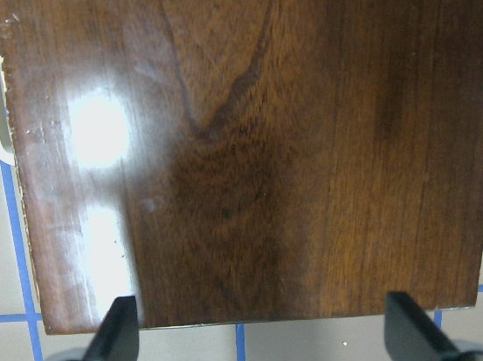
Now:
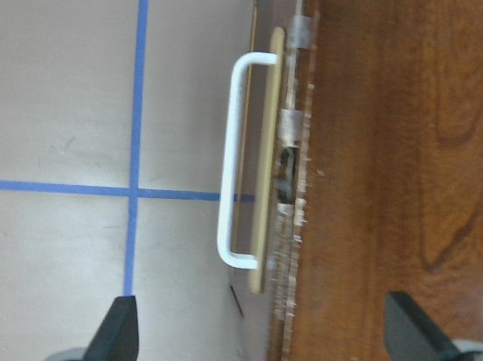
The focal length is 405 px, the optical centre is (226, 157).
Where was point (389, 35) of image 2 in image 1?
out of view
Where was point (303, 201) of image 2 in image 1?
[2, 56]
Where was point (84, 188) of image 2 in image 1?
out of view
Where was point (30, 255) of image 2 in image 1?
out of view
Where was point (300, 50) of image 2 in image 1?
out of view
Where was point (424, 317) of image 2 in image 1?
on the gripper
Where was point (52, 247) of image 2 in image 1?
out of view
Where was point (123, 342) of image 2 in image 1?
on the gripper
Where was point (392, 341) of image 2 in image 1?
on the gripper
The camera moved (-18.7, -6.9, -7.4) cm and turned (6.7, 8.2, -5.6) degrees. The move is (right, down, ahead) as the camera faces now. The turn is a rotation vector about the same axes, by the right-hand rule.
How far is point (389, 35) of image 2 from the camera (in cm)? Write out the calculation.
In image 1: out of view, so can't triangulate
Estimated depth ~ 26.1 cm
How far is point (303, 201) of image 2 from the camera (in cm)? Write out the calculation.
In image 1: (2, 56)
Lens distortion: small
Without the rotation = (2, 56) rotated by (-6.7, -8.2, 5.6) degrees = (-63, 73)
Disparity in x = -63 - 303 = -366 px
Pixels from centre = -63 - 226 = -289 px
Depth = (focal length * move right - pixels from centre * move ahead) / disparity = (405 * (-18.7) - (-289) * (-7.4)) / (-366) = (-7573.5 - 2138.6) / (-366) = -9712.1 / (-366) = 26.5 cm
